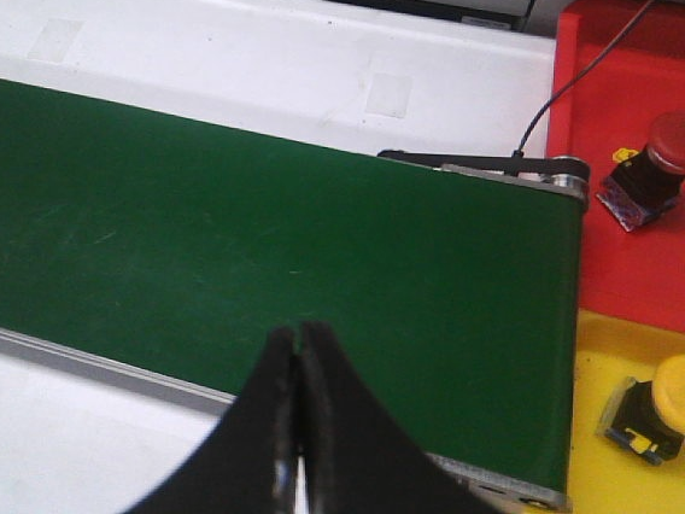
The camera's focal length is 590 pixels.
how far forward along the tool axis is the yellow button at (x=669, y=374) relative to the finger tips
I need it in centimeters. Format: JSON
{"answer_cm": 12.9}

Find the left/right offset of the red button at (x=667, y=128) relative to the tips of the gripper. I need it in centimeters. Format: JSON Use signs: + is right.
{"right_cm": 20.2}

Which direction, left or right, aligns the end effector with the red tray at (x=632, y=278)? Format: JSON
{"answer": "right"}

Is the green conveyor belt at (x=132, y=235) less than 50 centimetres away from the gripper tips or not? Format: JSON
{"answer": true}

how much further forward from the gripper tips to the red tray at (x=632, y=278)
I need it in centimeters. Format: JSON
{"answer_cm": 23.5}

